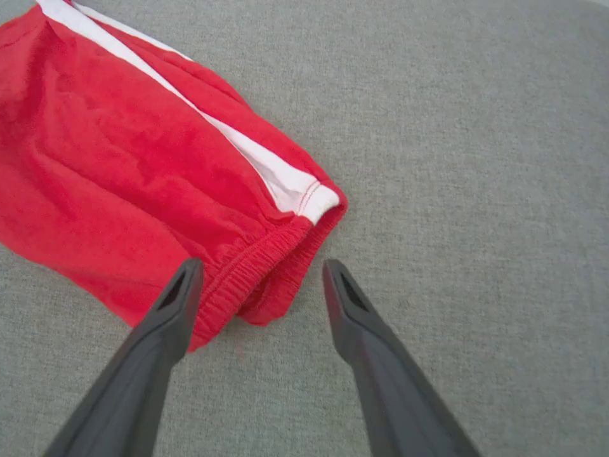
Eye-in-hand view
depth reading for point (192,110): 185 millimeters
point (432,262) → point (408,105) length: 114 millimeters
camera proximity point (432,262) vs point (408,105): point (432,262)
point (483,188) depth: 216 millimeters
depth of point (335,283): 98 millimeters
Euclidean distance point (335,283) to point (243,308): 86 millimeters
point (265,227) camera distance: 173 millimeters
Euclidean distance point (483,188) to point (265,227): 145 millimeters
